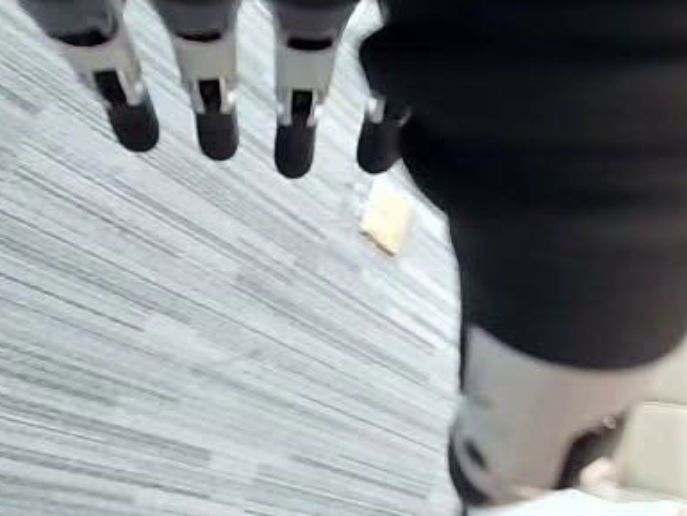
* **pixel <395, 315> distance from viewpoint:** 97.1 cm
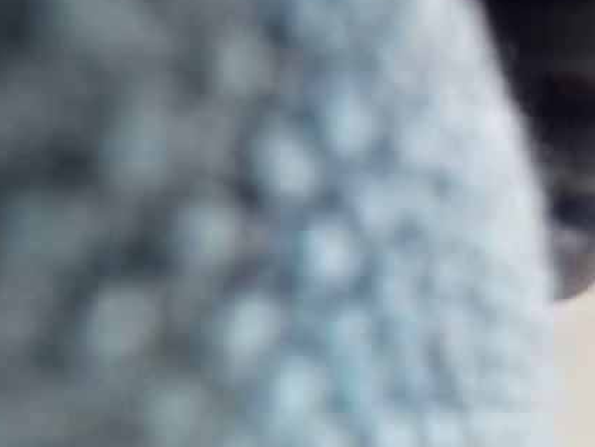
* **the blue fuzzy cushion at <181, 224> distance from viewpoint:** 4.1 cm
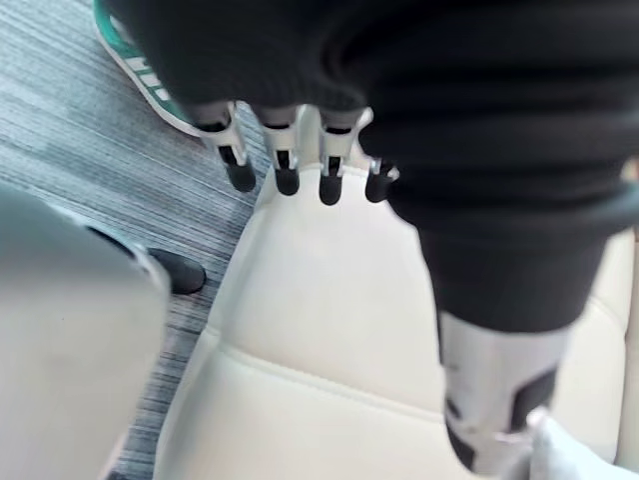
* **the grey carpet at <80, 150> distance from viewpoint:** 47.7 cm
